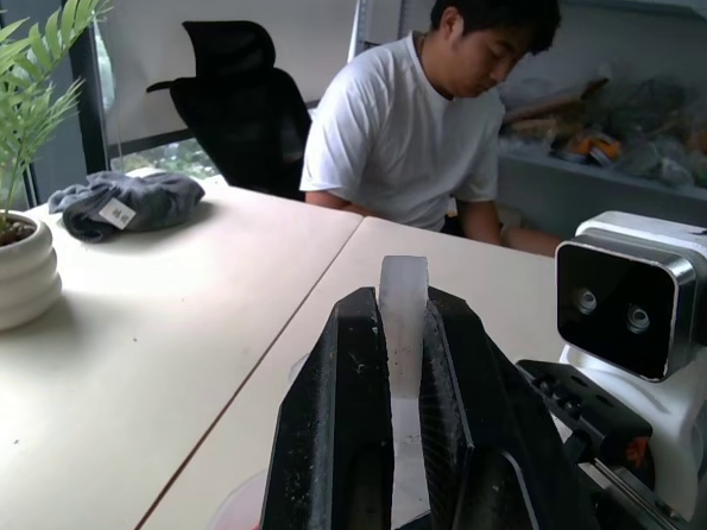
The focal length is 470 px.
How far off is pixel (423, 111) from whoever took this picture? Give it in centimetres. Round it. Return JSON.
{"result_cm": 96}
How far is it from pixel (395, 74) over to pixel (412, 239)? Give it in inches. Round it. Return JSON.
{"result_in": 17}
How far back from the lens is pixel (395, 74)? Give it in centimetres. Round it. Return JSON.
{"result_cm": 93}
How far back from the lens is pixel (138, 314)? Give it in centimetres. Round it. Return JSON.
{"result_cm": 42}
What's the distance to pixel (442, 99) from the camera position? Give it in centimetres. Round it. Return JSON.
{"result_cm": 97}
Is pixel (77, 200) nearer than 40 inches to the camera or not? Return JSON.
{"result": true}
